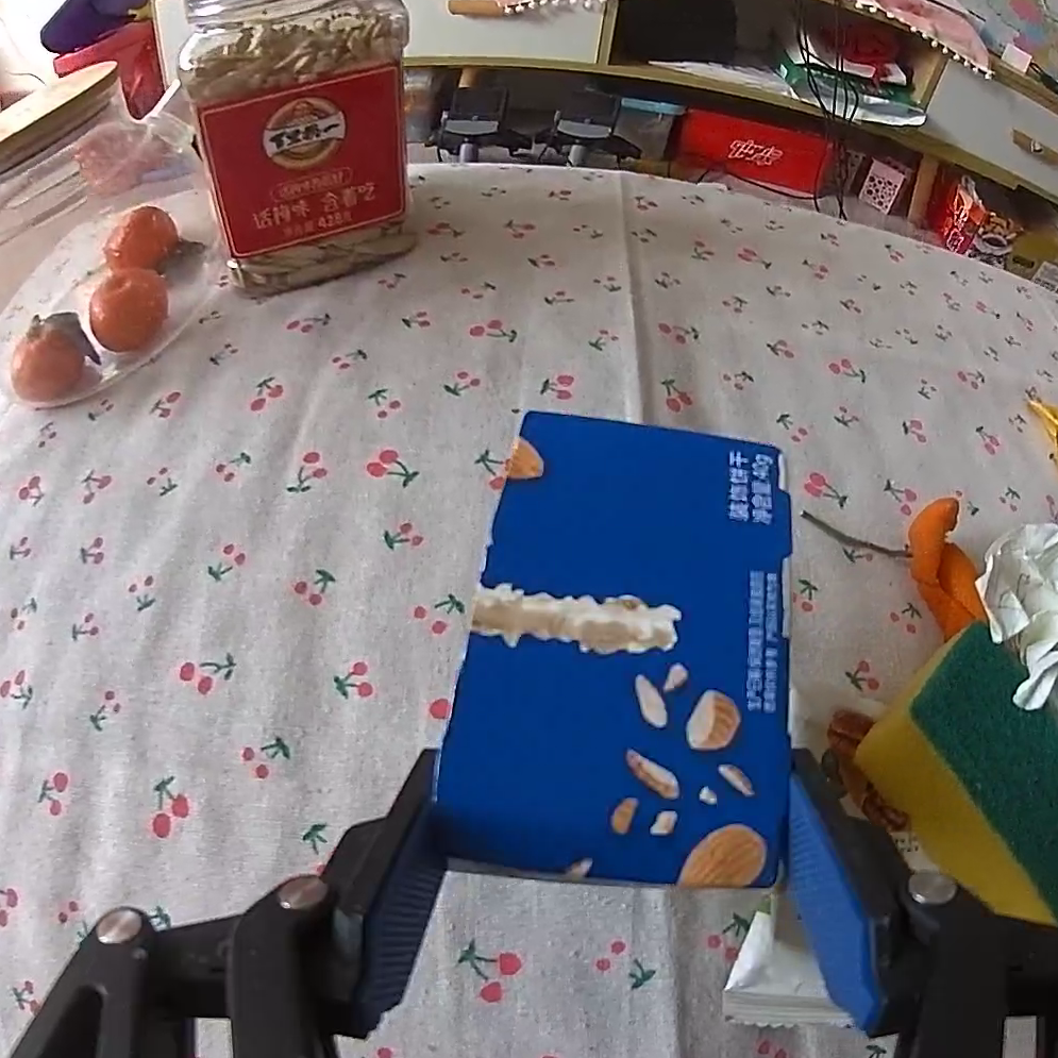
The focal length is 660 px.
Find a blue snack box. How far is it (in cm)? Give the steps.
Pixel: (619, 716)
Edge pixels: (470, 637), (787, 666)
Size in the image = √((787 − 470)² + (666 − 637)²) = 318 px
True size ≈ 5.6 cm
Distance from the camera = focal length × true size ÷ size in the image = 660 × 5.6 ÷ 318 = 11.6 cm
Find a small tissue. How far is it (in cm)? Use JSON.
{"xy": [1044, 586], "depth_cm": 17.3}
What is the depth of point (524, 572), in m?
0.116
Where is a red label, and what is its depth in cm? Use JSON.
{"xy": [306, 163], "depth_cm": 19.5}
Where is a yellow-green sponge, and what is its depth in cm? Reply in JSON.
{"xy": [1003, 802], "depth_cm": 14.3}
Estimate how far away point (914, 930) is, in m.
0.068
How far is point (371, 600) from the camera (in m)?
0.183
